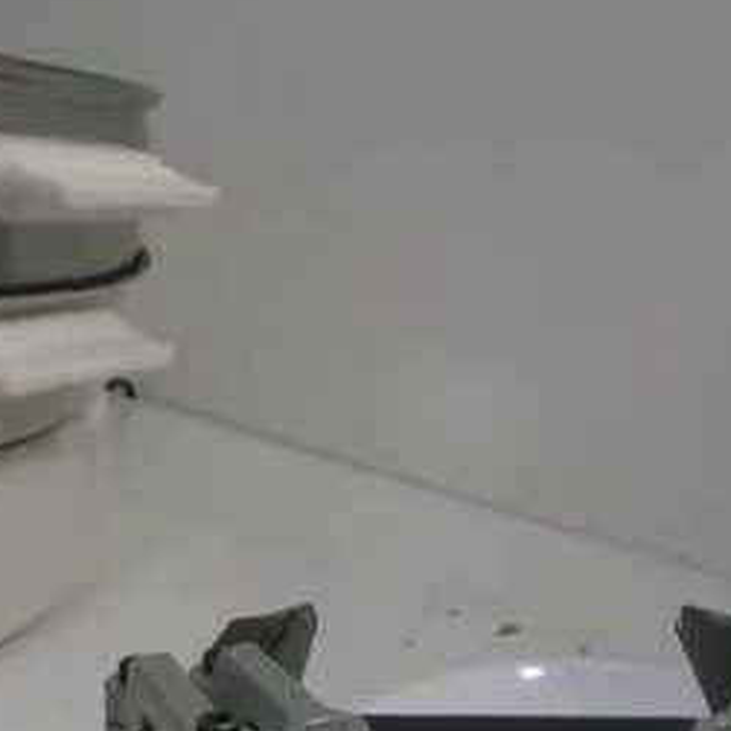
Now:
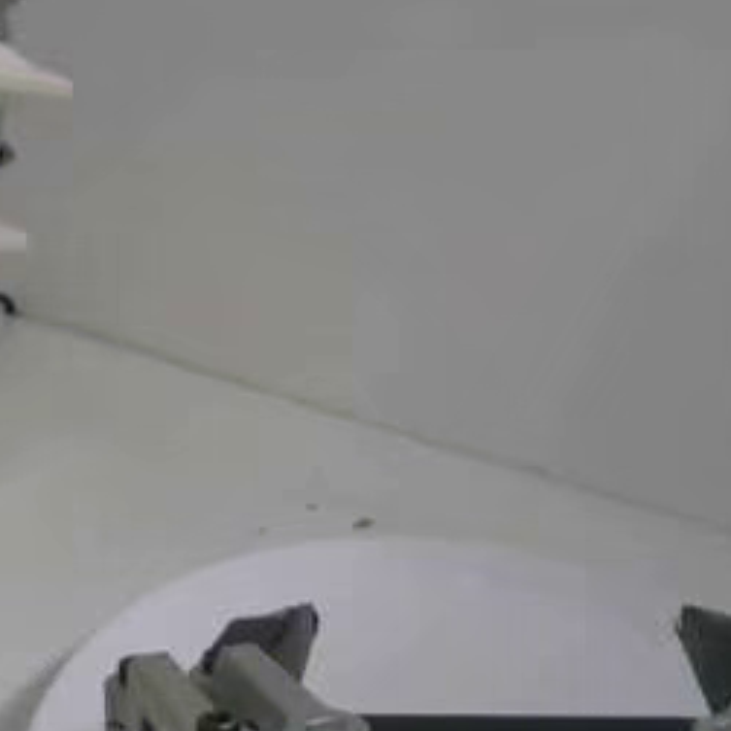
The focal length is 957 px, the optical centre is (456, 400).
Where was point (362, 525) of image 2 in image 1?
[506, 633]
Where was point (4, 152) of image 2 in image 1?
[143, 257]
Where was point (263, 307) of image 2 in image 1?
[391, 390]
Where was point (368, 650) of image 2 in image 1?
out of view
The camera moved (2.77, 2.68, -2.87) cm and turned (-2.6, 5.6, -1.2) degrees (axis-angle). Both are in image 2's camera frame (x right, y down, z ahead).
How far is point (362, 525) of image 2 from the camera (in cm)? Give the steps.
Same point in image 1: (506, 633)
Lens distortion: small
Without the rotation = (506, 633) rotated by (2.6, -5.6, 1.2) degrees = (408, 587)
Disparity in y = 587 - 525 = 62 px
Pixels from centre = 587 - 400 = 187 px
Depth = (focal length · move down - pixels from centre · move ahead) / disparity = (957 · 2.68 - 187 · (-2.87)) / 62 = (2564.76 - (-536.69)) / 62 = 3101.45 / 62 = 50.0 cm
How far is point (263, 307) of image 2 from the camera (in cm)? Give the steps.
Same point in image 1: (391, 390)
Lens distortion: small
Without the rotation = (391, 390) rotated by (2.6, -5.6, 1.2) degrees = (297, 344)
Disparity in y = 344 - 307 = 37 px
Pixels from centre = 344 - 400 = -56 px
Depth = (focal length · move down - pixels from centre · move ahead) / disparity = (957 · 2.68 - (-56) · (-2.87)) / 37 = (2564.76 - 160.72) / 37 = 2404.04 / 37 = 65.0 cm
